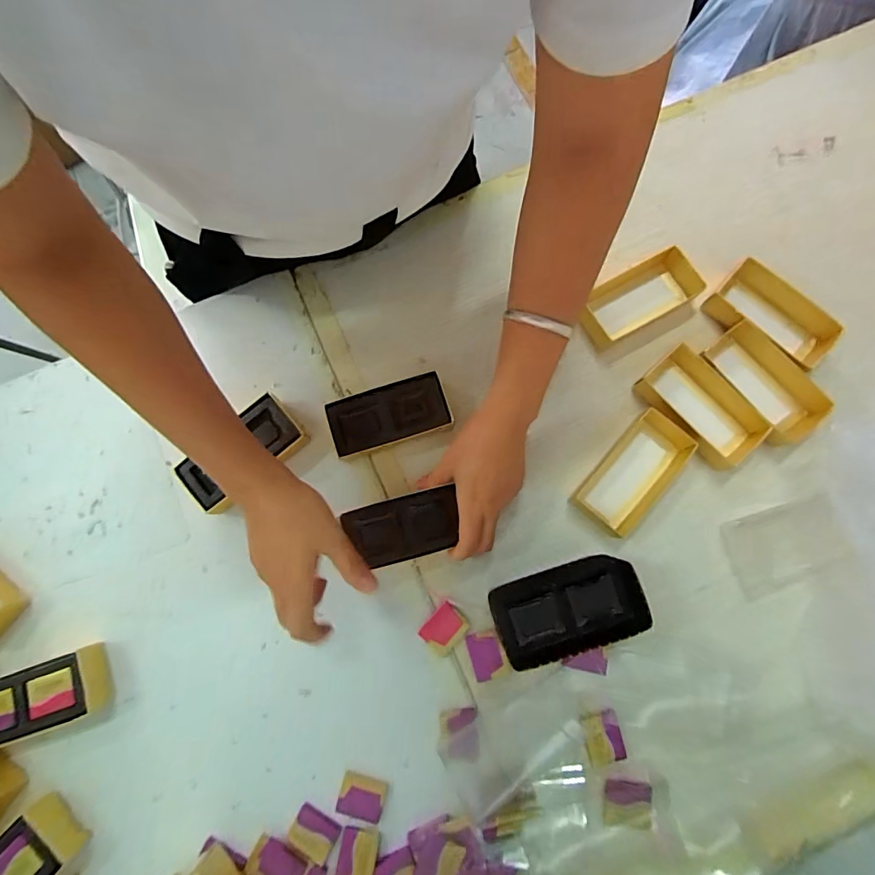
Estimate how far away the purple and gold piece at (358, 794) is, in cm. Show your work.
Opposite edges: (339, 792), (385, 805)
Physical span ~ 4.2 cm
Span in the image = sqrt((385 - 339)**2 + (805 - 792)**2) = 48 px
Focal length ~ 440 px
Distance = focal length * physical span / span in the image = 440 * 4.2 / 48 = 38.5 cm
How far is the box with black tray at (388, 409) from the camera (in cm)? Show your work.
Opposite edges: (330, 433), (445, 397)
Physical span ~ 11.8 cm
Span in the image = sqrt((445 - 330)**2 + (433 - 397)**2) = 121 px
Distance = focal length * physical span / span in the image = 440 * 11.8 / 121 = 42.9 cm
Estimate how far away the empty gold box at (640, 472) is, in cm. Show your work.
Opposite edges: (676, 425), (594, 522)
Physical span ~ 12.1 cm
Span in the image = sqrt((676 - 594)**2 + (522 - 425)**2) = 127 px
Distance = focal length * physical span / span in the image = 440 * 12.1 / 127 = 41.9 cm
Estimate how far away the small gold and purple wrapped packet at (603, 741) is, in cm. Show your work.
Opposite edges: (596, 711), (610, 764)
Physical span ~ 4.8 cm
Span in the image = sqrt((610 - 596)**2 + (764 - 711)**2) = 55 px
Distance = focal length * physical span / span in the image = 440 * 4.8 / 55 = 38.4 cm
